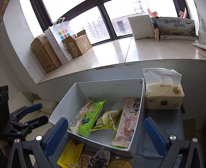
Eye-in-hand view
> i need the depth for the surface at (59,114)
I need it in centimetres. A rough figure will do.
31 centimetres
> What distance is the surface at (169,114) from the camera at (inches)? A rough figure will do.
9 inches
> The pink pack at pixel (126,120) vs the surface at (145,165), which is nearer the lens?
the surface at (145,165)
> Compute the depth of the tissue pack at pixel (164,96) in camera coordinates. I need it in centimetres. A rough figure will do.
23 centimetres
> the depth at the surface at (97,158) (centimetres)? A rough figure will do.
21 centimetres
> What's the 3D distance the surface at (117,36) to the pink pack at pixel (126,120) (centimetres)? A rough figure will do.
82 centimetres
